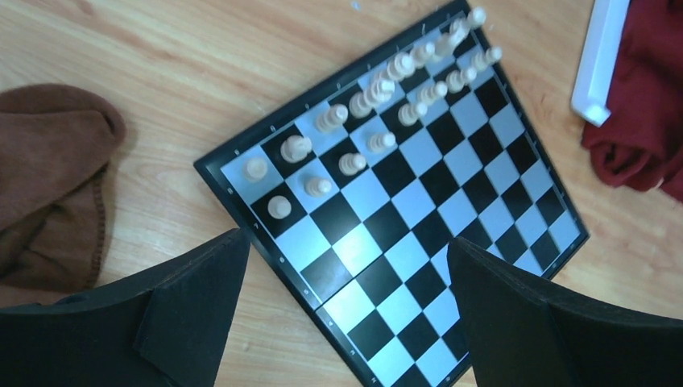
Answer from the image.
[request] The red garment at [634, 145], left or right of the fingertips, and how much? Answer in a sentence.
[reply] In the left-right direction, the red garment at [634, 145] is displaced from the claw by 28.8 cm right.
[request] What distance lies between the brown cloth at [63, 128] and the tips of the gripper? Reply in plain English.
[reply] Distance from the fingertips to the brown cloth at [63, 128]: 18.1 cm.
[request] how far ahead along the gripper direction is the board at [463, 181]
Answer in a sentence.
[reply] The approach depth from the fingertips to the board at [463, 181] is about 13.3 cm.
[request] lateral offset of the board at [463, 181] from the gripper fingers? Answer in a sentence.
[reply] To line the gripper up with the board at [463, 181], it needs to move 10.3 cm right.
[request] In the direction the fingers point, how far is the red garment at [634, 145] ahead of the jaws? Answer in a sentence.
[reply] To be level with the red garment at [634, 145], the gripper must still advance 18.7 cm.
